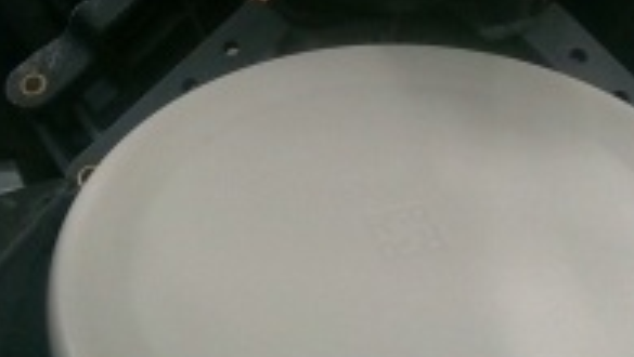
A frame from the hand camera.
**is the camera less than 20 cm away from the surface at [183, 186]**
yep

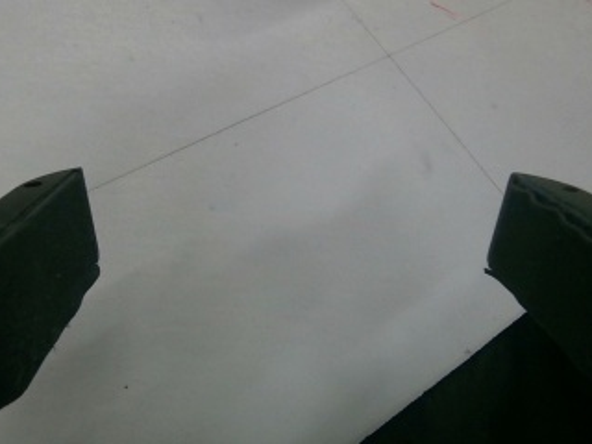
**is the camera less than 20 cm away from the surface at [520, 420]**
yep

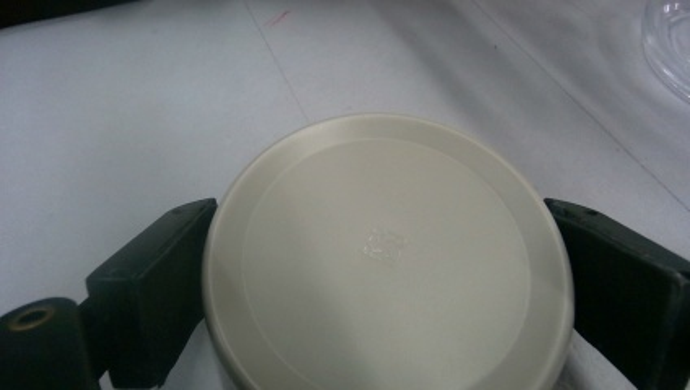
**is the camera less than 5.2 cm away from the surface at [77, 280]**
nope

